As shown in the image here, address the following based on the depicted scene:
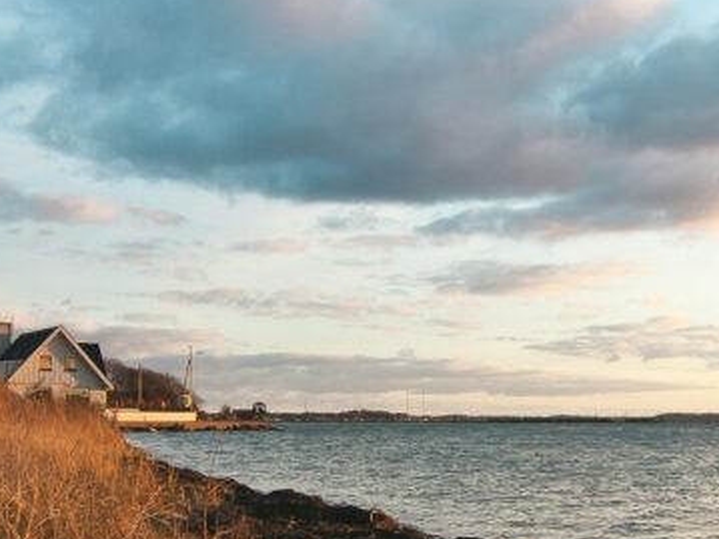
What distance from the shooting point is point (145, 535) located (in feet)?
20.3

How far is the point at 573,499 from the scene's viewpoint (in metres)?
21.6

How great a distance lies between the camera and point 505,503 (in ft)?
67.1

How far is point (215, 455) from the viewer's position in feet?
148

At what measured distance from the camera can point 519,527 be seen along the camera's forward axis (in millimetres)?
16001

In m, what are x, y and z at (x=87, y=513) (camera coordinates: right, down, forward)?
(-1.91, 1.73, 6.87)

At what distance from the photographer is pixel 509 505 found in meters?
20.0

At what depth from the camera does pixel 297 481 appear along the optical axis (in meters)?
27.6

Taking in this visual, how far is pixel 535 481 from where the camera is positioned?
27.5m

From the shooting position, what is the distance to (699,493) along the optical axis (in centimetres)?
2361
